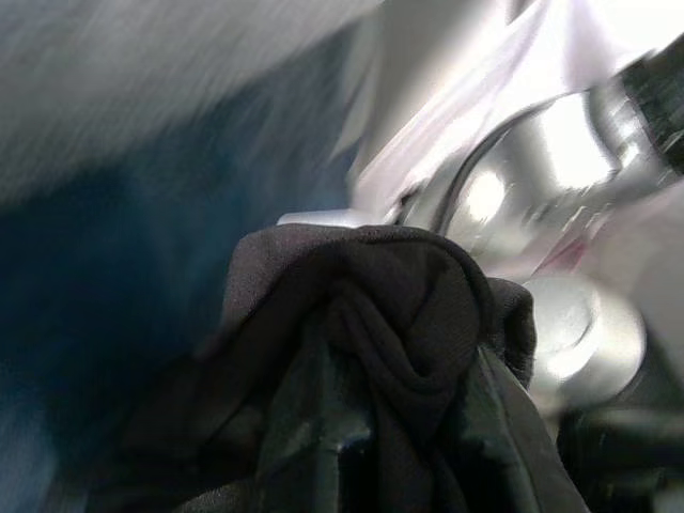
(1) Does the spot at (199, 422) appear closer to the camera than the spot at (358, 285) in this picture?
Solution: No.
(2) In this picture, how far from the camera is the spot at (521, 226)?
Solution: 22.3 cm.
(3) How far do you reckon the spot at (199, 422) is from the spot at (328, 386)?
Solution: 5.8 cm.
(4) Compute the depth of the spot at (433, 460) in camera coordinates.
Solution: 6.3 cm.
